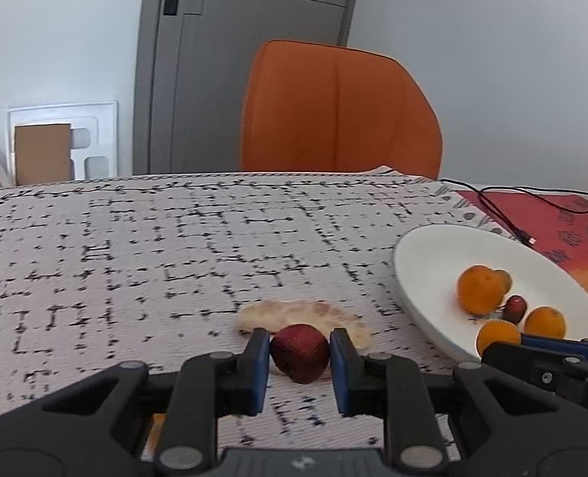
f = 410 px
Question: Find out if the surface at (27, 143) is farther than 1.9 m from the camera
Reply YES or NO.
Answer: NO

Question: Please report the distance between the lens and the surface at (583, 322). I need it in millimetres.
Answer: Approx. 293 mm

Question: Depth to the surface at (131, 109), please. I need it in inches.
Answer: Approx. 58.4 in

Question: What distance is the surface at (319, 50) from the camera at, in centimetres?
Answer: Approx. 78.3 cm

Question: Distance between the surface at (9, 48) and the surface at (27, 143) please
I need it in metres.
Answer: Approx. 0.391 m

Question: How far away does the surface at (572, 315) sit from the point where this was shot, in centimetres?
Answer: Approx. 30.7 cm

